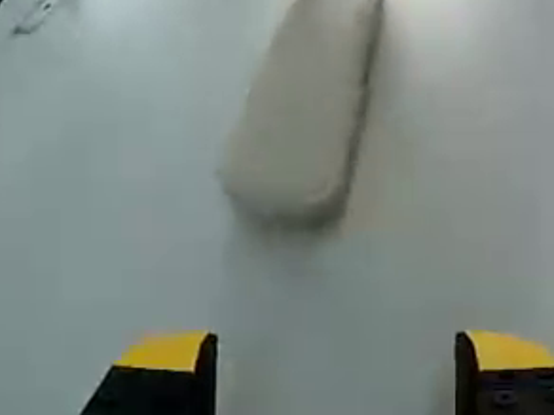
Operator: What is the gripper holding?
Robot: The gripper isn't holding anything.
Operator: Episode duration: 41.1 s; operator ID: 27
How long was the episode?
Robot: The episode lasted 41.1 s.
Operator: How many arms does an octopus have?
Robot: An octopus has eight arms.
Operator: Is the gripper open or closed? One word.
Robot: Open
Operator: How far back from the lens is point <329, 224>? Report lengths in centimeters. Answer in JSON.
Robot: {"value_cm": 19.1}
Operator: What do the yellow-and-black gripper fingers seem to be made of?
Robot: Possibly plastic or rubber
